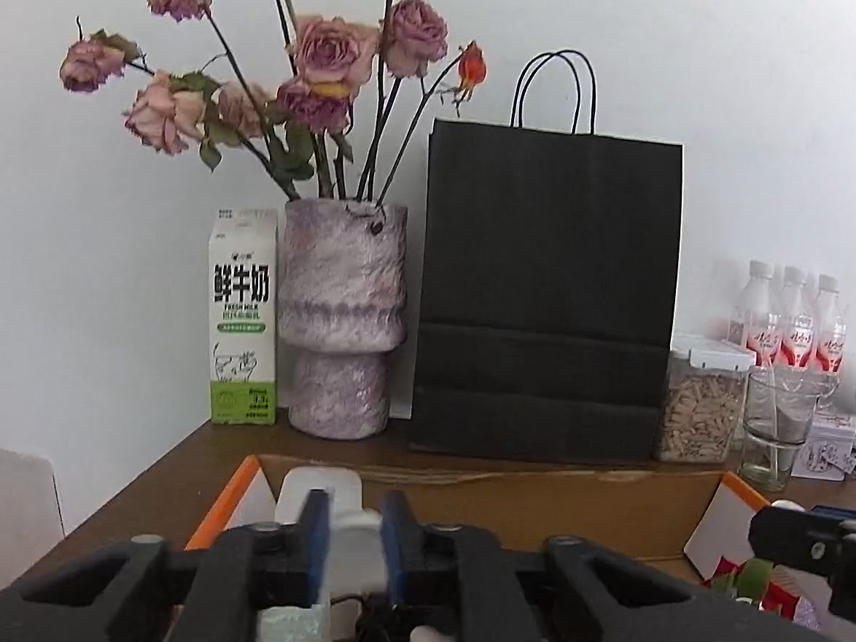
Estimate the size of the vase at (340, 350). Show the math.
True span ≈ 24.3 cm
Edge pixels: (339, 439), (343, 201)
Span in the image = √((343 - 339)² + (439 - 201)²) = 238 px
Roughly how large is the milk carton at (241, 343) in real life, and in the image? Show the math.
True span ≈ 23.5 cm
Edge pixels: (241, 423), (243, 209)
Span in the image = √((243 - 241)² + (423 - 209)²) = 214 px
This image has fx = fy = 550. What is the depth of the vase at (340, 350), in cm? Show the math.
Distance from the camera = focal length · true span / span in the image = 550 · 24.3 / 238 = 56.2 cm
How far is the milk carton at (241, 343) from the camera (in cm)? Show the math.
Distance from the camera = focal length · true span / span in the image = 550 · 23.5 / 214 = 60.4 cm
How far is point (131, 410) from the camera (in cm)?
73.8
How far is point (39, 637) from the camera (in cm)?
5.6
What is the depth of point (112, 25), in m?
0.61
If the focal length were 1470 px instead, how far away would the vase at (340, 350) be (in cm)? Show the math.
Distance from the camera = focal length · true span / span in the image = 1470 · 24.3 / 238 = 150.1 cm
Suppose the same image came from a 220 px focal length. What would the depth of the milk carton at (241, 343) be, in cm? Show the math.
Distance from the camera = focal length · true span / span in the image = 220 · 23.5 / 214 = 24.2 cm
